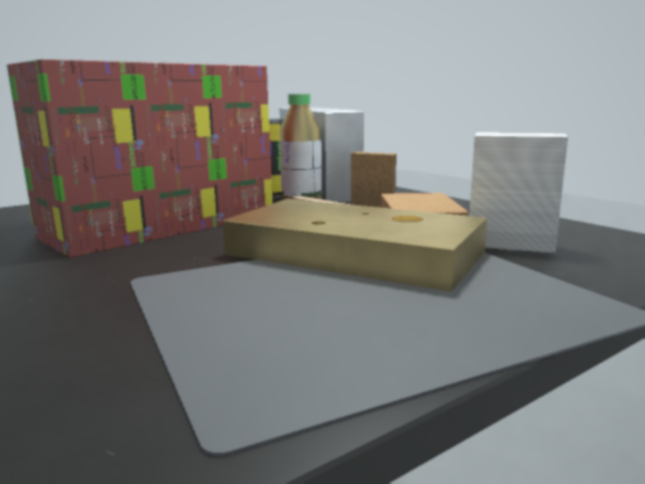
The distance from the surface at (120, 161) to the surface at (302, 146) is 9.6 inches.
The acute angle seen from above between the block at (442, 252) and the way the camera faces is 61°.
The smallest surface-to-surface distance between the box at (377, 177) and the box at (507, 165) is 5.8 inches.
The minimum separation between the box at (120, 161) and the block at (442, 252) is 2.8 inches.
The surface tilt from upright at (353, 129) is 0°.
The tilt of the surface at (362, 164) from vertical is 0°.
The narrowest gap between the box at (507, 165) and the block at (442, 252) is 0.7 inches.
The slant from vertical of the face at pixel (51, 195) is 0°.
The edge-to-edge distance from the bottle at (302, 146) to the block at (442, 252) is 4.5 inches.
